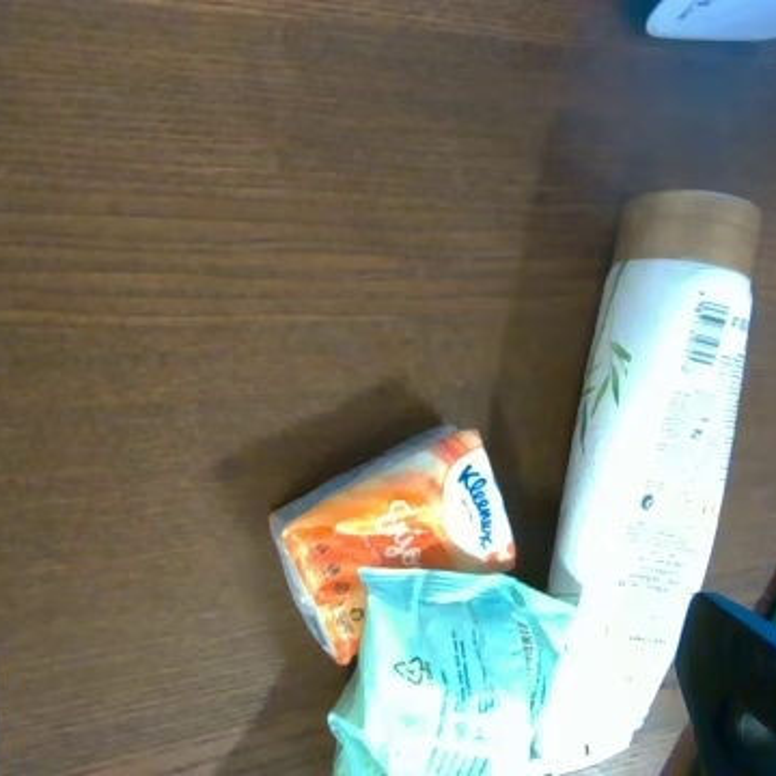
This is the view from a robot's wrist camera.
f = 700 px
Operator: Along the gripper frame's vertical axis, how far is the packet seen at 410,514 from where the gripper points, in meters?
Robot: down: 0.063 m
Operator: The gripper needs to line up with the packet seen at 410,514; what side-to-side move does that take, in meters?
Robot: right: 0.024 m
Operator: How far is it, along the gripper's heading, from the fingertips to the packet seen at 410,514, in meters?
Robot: approximately 0.115 m
